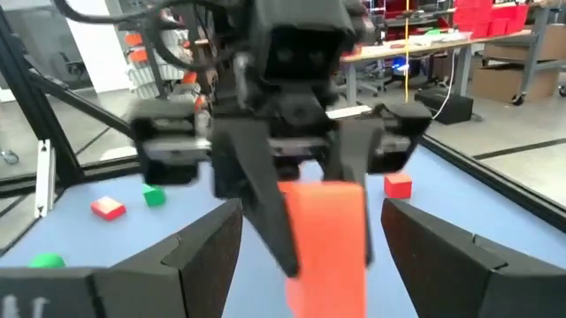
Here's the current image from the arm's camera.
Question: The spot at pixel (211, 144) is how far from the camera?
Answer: 150 mm

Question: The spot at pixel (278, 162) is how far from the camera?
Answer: 188 mm

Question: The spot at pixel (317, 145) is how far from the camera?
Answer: 182 mm

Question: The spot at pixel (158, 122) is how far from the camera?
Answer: 161 mm

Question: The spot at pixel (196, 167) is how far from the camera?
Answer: 186 mm

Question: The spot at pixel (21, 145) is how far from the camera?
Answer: 2931 mm

